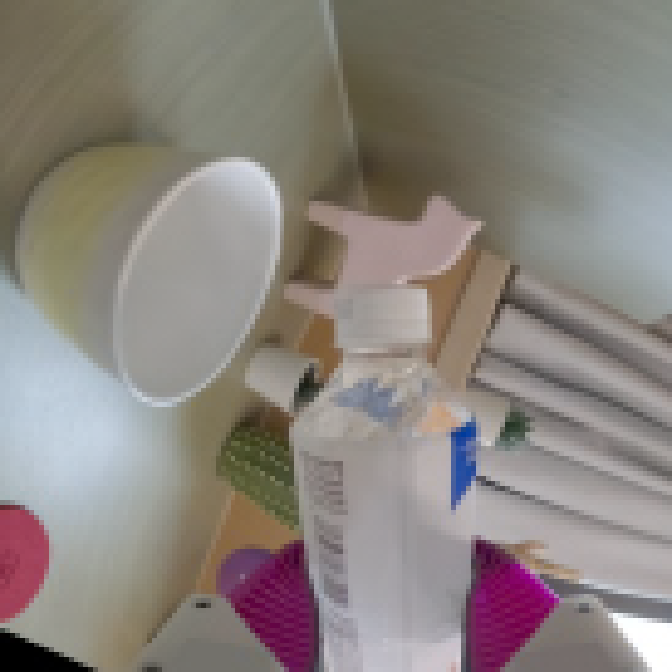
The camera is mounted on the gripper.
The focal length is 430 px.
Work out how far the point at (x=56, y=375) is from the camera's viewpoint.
18.4 cm

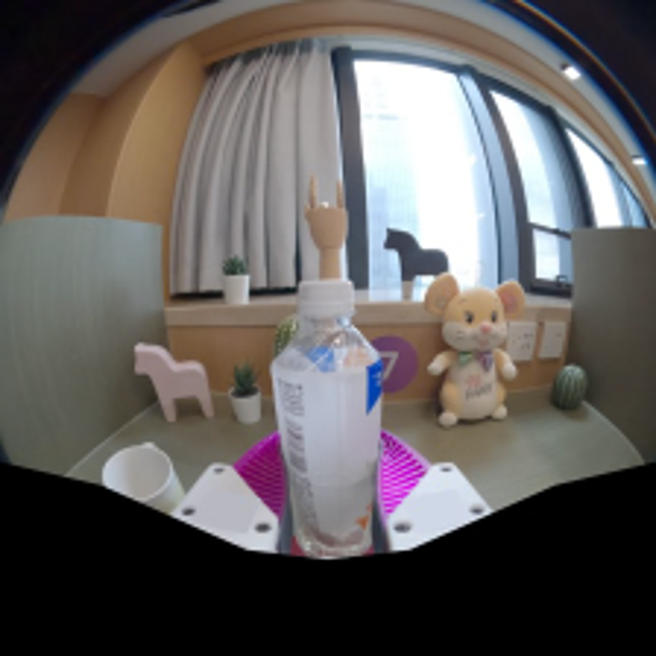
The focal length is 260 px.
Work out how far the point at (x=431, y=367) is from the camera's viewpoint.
39.6 cm

